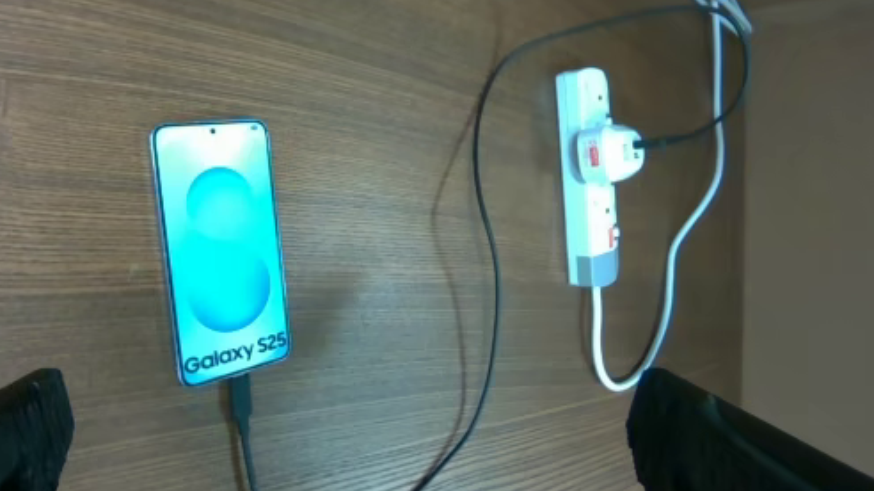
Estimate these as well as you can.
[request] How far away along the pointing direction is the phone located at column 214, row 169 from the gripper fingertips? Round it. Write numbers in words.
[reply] twenty-three centimetres
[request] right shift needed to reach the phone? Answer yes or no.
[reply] no
